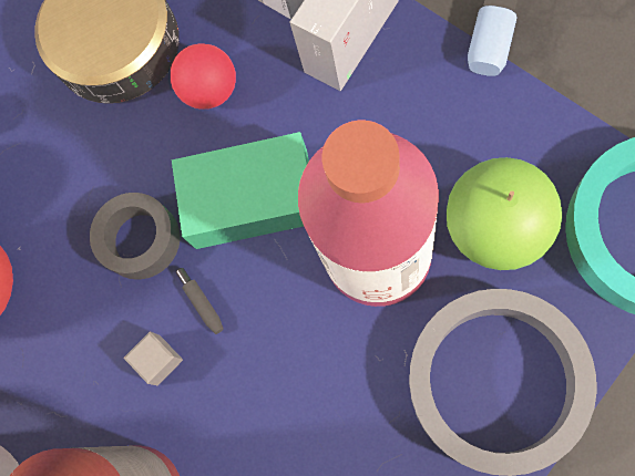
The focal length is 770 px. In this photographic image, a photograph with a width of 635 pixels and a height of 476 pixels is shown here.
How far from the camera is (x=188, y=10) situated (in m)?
0.515

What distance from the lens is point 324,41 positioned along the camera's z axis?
43.0 centimetres

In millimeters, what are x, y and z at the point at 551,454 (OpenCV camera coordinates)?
(121, 112, 398)

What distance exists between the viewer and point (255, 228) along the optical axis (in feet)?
1.493

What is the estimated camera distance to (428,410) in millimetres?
411

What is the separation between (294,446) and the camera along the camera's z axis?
0.438m

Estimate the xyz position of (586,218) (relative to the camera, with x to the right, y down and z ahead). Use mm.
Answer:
(149, -11, 426)

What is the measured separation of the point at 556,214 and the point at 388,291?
98 millimetres

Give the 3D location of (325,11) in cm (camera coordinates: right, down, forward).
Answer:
(0.4, -12.6, 43.1)

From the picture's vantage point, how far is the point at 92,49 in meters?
0.476

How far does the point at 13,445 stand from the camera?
45.7cm

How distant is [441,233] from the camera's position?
458mm

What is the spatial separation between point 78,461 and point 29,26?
316 millimetres

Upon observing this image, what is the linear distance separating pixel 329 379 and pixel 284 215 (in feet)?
0.320

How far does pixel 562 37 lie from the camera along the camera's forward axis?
480 mm

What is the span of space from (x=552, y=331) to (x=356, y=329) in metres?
0.110

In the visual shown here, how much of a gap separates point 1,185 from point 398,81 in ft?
0.858

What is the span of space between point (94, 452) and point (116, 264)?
5.01 inches
